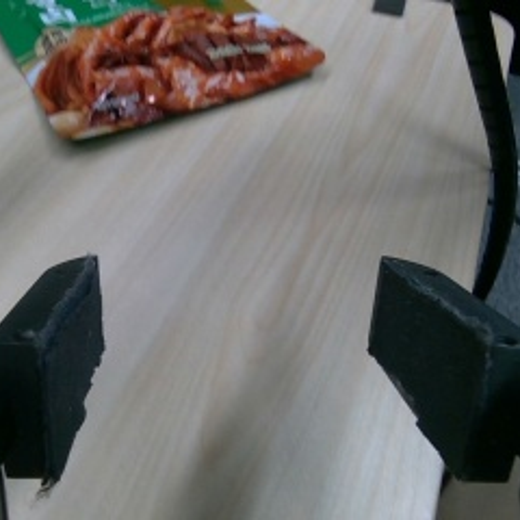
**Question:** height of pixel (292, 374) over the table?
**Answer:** Its height is 0.0 centimetres.

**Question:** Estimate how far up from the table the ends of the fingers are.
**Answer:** I'd estimate 6.3 centimetres.

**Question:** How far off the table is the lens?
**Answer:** The camera is at 15.9 centimetres.

